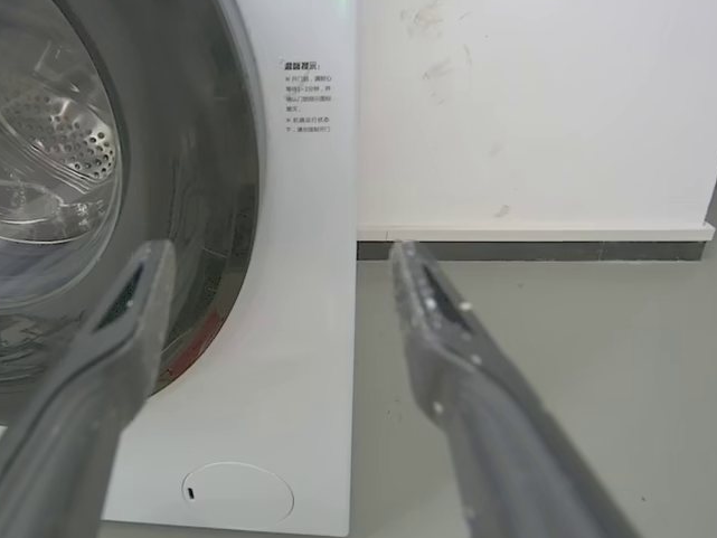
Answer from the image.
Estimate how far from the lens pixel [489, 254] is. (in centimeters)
Approx. 111.0 centimeters

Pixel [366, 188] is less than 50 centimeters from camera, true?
No

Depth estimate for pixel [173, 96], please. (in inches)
Approx. 11.9 inches

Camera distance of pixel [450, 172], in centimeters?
Approx. 102.6 centimeters

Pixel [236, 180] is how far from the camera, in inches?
Approx. 12.6 inches

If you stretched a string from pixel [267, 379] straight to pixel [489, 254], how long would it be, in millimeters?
Approx. 716 millimeters

